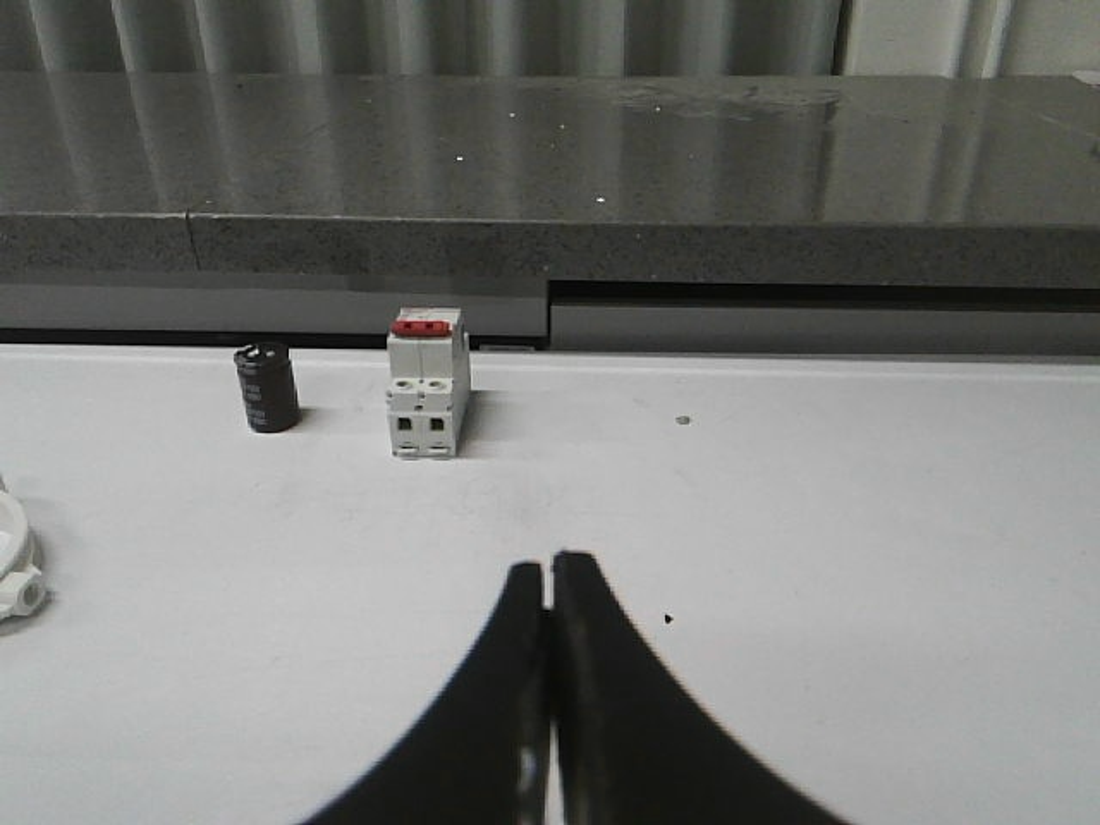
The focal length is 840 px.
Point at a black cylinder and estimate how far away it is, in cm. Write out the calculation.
Pixel: (265, 373)
Edges: (258, 342), (277, 430)
Apparent size = √((277 − 258)² + (430 − 342)²) = 90 px
True size ≈ 5.1 cm
Distance = focal length × true size ÷ apparent size = 840 × 5.1 ÷ 90 = 47.6 cm
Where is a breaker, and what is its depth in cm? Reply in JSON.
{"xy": [425, 344], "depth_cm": 45.2}
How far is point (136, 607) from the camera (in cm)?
36.7
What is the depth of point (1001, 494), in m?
0.438
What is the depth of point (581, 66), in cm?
107.1
